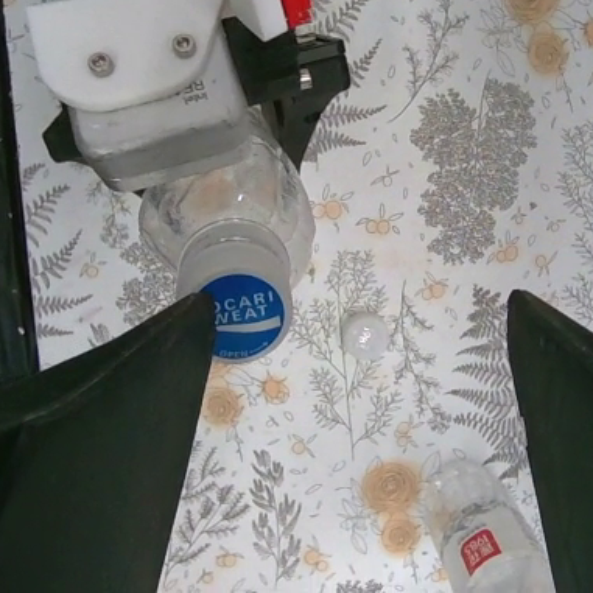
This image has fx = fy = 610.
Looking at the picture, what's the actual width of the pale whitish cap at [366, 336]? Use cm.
3.4
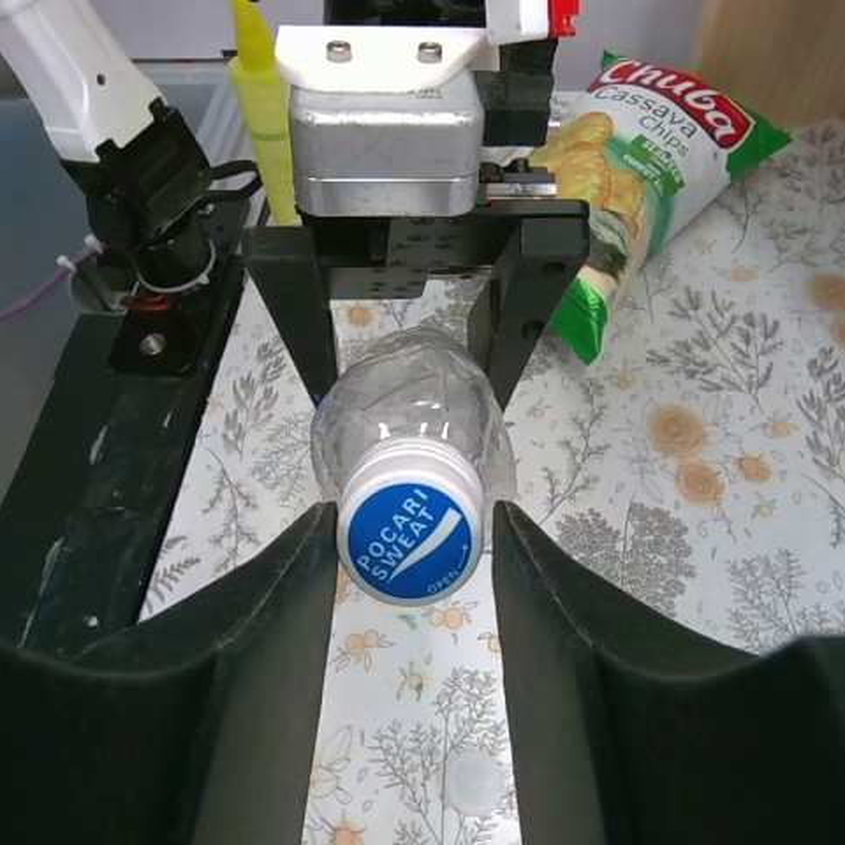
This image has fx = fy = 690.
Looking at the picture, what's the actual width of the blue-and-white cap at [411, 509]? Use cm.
2.8
